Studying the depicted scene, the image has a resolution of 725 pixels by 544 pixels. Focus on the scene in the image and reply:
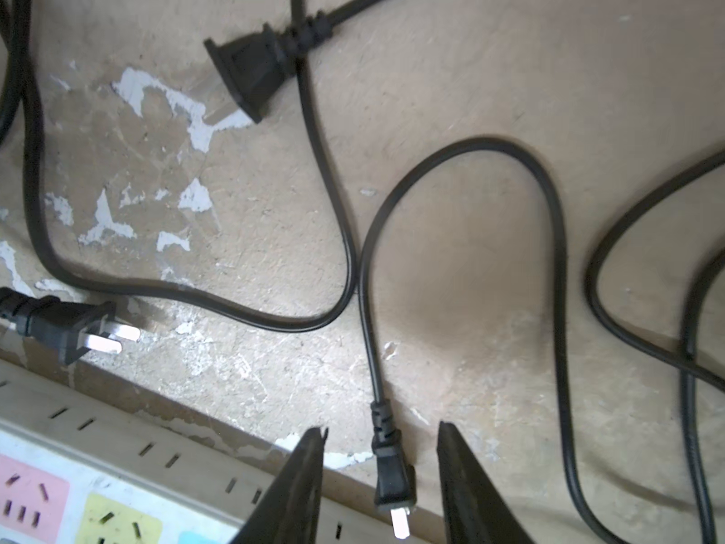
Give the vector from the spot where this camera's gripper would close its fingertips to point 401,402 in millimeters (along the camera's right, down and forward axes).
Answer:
(14, 10, 56)

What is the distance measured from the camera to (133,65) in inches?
5.35

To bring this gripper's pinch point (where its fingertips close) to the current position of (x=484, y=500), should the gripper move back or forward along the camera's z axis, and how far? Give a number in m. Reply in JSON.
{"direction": "back", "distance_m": 0.032}

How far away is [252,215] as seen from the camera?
0.142m

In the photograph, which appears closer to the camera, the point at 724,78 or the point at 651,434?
the point at 724,78

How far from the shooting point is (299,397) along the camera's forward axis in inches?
6.09

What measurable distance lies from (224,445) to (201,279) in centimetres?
8.2

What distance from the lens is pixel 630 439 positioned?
0.146m

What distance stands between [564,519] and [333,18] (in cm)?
24.7

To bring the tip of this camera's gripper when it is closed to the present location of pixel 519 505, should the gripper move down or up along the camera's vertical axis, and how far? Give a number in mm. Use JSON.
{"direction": "down", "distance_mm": 64}

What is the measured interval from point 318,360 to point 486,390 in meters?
0.084

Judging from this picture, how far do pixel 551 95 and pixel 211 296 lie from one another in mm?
174

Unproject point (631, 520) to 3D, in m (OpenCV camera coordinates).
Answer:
(0.141, 0.122, 0.153)

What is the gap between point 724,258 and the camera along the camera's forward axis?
127 millimetres

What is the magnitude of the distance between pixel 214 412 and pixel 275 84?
14.6cm

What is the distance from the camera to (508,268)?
0.137m

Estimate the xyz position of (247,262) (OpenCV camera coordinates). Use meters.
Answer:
(-0.053, -0.004, 0.146)

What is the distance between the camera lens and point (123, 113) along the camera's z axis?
139 millimetres

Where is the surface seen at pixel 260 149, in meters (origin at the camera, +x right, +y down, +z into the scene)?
(-0.044, -0.050, 0.137)

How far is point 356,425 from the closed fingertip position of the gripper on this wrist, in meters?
0.064

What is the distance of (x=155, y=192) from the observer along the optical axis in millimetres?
144

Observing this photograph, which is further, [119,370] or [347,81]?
[119,370]

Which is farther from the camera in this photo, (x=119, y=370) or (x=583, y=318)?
(x=119, y=370)

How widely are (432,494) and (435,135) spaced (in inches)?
6.55

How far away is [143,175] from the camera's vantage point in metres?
0.143
